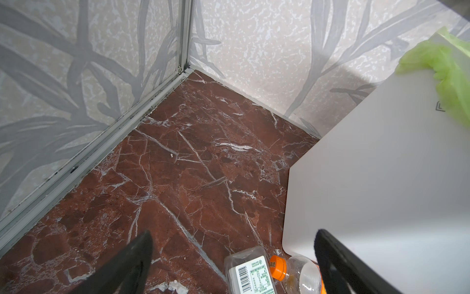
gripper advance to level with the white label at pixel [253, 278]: 7.8cm.
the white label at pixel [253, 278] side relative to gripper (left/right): Right.
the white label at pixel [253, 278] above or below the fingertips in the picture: Below.
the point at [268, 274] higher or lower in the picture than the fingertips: Lower.
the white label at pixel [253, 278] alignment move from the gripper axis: 3.2cm right / 19.1cm down.
